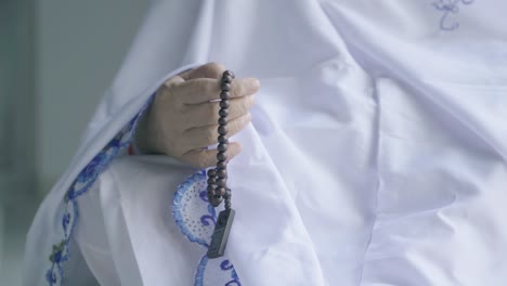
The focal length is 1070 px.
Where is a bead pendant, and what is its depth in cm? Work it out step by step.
Location: (221, 234)
Edges: (212, 258), (230, 208)
Span in pixels = √((230 - 212)² + (258 - 208)²) = 53 px
True span ≈ 4.7 cm
Depth = focal length · true span / span in pixels = 1070 · 4.7 / 53 = 94.9 cm
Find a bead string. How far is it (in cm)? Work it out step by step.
Location: (221, 167)
Edges: (217, 206), (226, 70)
Span in pixels = √((226 - 217)² + (206 - 70)²) = 136 px
True span ≈ 12.4 cm
Depth = focal length · true span / span in pixels = 1070 · 12.4 / 136 = 97.6 cm
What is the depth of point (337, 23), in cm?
106.6
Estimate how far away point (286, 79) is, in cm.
106.2
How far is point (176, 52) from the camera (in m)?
1.114
